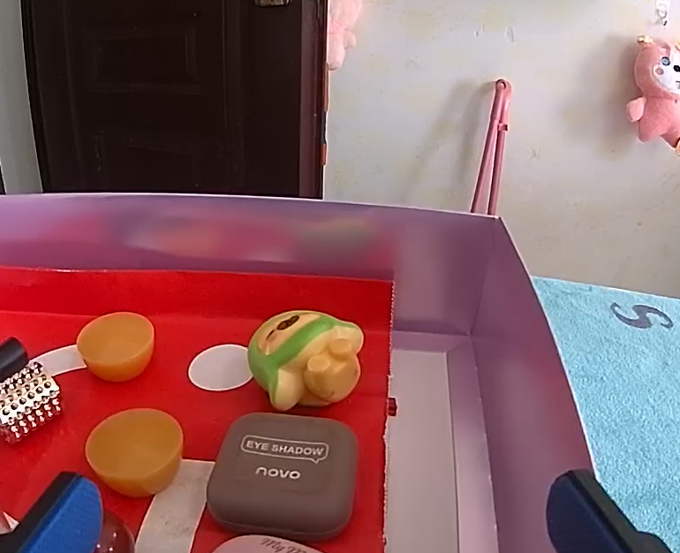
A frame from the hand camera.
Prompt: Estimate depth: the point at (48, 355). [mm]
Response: around 245 mm

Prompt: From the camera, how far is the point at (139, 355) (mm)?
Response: around 228 mm

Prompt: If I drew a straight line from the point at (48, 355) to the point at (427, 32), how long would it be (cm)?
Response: around 104.2 cm

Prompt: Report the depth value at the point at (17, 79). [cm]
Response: around 119.4 cm

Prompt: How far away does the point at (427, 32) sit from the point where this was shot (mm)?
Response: around 1059 mm

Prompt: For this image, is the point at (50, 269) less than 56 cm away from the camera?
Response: yes

